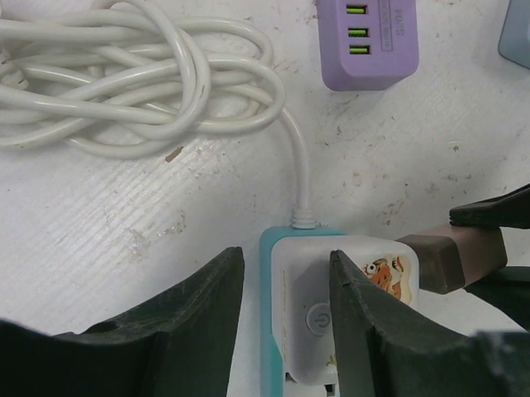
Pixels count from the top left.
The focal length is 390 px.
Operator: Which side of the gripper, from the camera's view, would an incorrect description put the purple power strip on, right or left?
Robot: Left
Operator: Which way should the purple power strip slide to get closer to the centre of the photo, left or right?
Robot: Left
